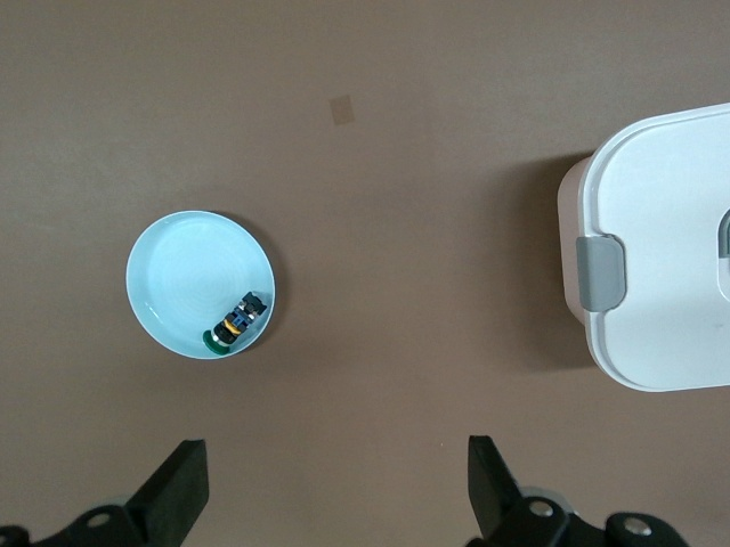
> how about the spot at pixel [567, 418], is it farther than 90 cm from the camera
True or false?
False
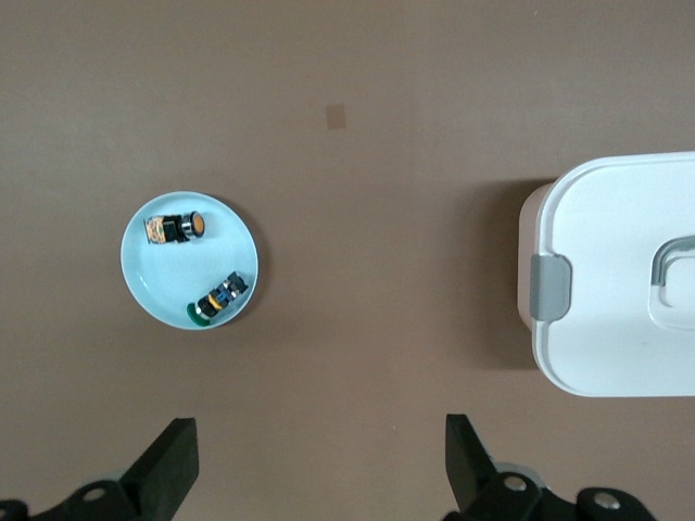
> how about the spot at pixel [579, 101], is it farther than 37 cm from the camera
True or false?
True
